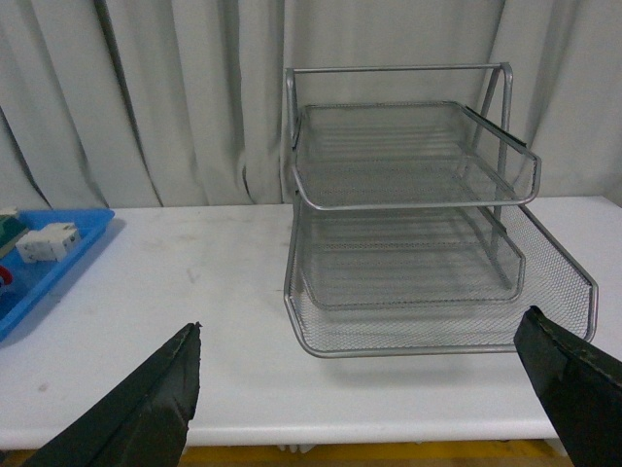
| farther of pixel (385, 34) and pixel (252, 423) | Pixel (385, 34). |
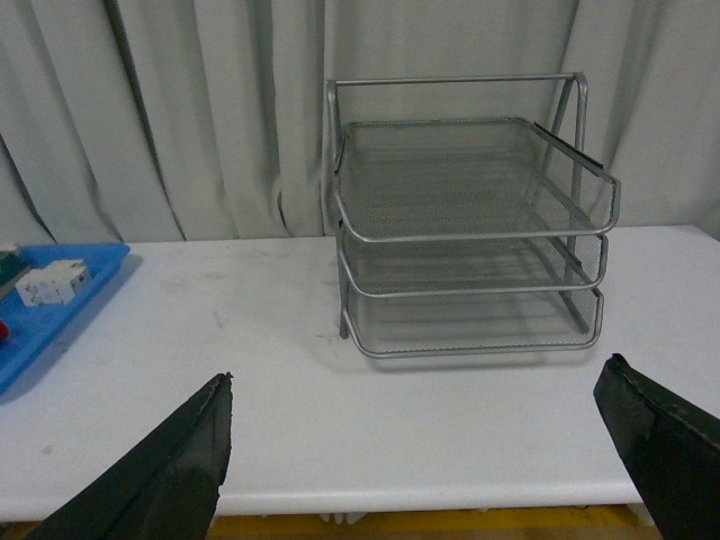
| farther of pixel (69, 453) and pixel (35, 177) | Pixel (35, 177). |
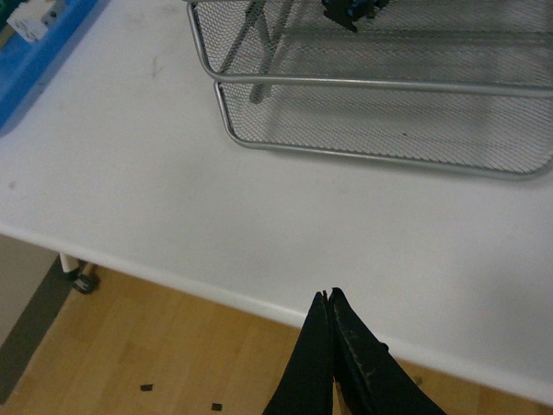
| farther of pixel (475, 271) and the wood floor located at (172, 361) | The wood floor located at (172, 361). |
